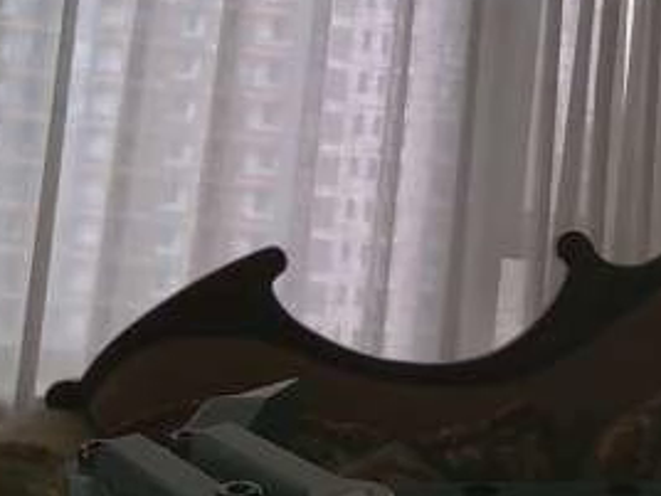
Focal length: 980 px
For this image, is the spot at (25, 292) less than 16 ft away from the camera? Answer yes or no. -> Yes.
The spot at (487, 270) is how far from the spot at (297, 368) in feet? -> 2.5 ft.
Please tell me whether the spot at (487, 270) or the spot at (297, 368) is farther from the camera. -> The spot at (487, 270).
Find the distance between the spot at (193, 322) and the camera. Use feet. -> 5.6 ft.
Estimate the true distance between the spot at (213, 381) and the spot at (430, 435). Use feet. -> 1.2 ft.
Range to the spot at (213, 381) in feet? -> 5.4 ft.
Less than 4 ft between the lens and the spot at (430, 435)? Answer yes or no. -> No.
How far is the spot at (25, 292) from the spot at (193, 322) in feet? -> 2.4 ft.
